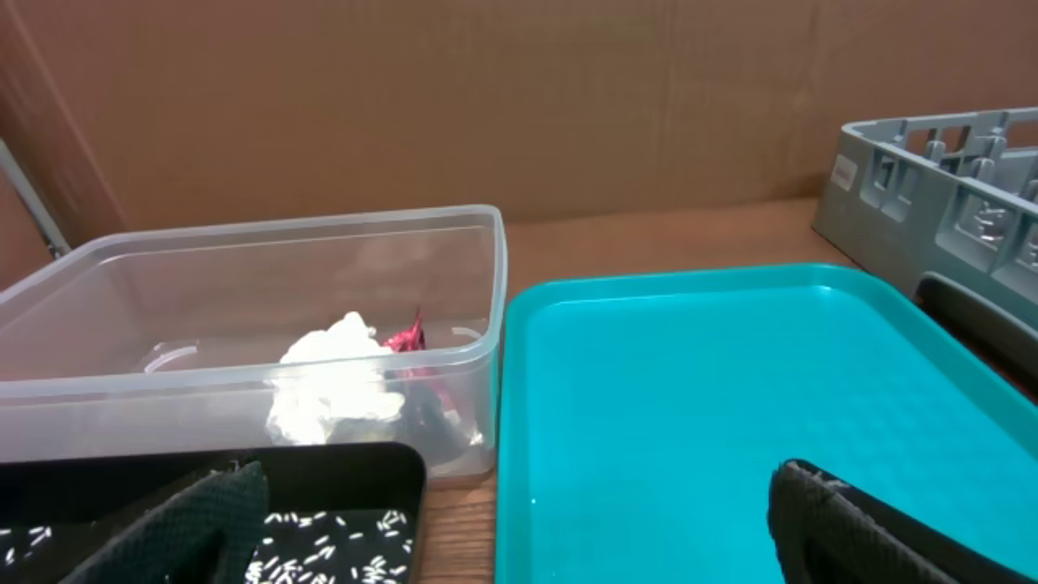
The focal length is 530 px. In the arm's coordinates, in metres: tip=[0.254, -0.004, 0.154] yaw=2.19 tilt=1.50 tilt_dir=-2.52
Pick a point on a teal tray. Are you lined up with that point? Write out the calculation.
Teal tray: at (698, 404)
Where the gripper would land, going straight down: below the picture
Error right in the picture ≈ 0.105 m
Error up in the picture ≈ 0.190 m
Picture right, in the arm's axes = (cos(yaw), sin(yaw)) = (cos(2.19), sin(2.19)) = (-0.580, 0.814)
Picture up, in the arm's axes = (-sin(yaw), cos(yaw)) = (-0.814, -0.580)
Move = error right · picture right + error up · picture up = 0.105 · (-0.580, 0.814) + 0.190 · (-0.814, -0.580) = (-0.216, -0.025) m
New position = tip + move = (0.254, -0.004) + (-0.216, -0.025) = (0.038, -0.029) m
Distance to move = √((-0.216)² + (-0.025)²) = 0.217 m
Lined up (within 0.02 m)? 0.217 ≥ 0.02, so no
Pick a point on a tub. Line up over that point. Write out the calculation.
Tub: at (162, 309)
Where the gripper would land, going straight down: below the picture
Error right in the picture ≈ -0.301 m
Error up in the picture ≈ 0.299 m
Picture right, in the arm's axes = (cos(yaw), sin(yaw)) = (cos(2.19), sin(2.19)) = (-0.580, 0.814)
Picture up, in the arm's axes = (-sin(yaw), cos(yaw)) = (-0.814, -0.580)
Move = error right · picture right + error up · picture up = -0.301 · (-0.580, 0.814) + 0.299 · (-0.814, -0.580) = (-0.069, -0.418) m
New position = tip + move = (0.254, -0.004) + (-0.069, -0.418) = (0.185, -0.422) m
Distance to move = √((-0.069)² + (-0.418)²) = 0.424 m
Already lined up (within 0.02 m)? 0.424 ≥ 0.02, so no
